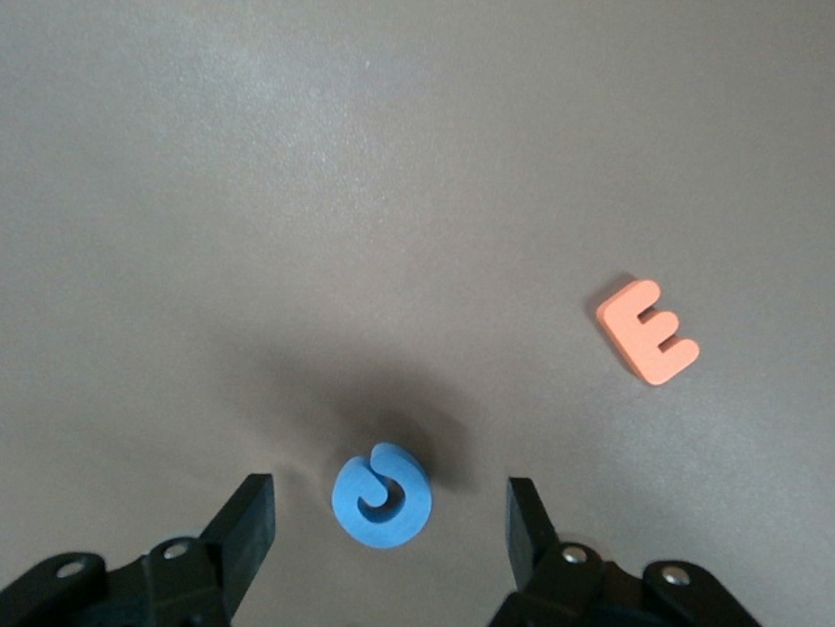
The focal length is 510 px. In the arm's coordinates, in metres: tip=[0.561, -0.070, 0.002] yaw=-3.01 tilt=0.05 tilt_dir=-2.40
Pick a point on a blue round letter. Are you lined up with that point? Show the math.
Blue round letter: pixel (380, 497)
Spot straight below the gripper: (389, 509)
Gap right in the image ≈ -0.002 m
Gap up in the image ≈ 0.004 m
Image right, in the arm's axes = (cos(yaw), sin(yaw)) = (cos(-3.01), sin(-3.01)) = (-0.991, -0.131)
Image up, in the arm's axes = (-sin(yaw), cos(yaw)) = (0.131, -0.991)
Move = gap right · image right + gap up · image up = -0.002 · (-0.991, -0.131) + 0.004 · (0.131, -0.991) = (0.003, -0.004) m
New position = tip + move = (0.561, -0.070) + (0.003, -0.004) = (0.564, -0.074) m
Distance to move = √(0.003² + (-0.004)²) = 0.005 m
Lined up (within 0.02 m)? 0.005 < 0.02, so yes
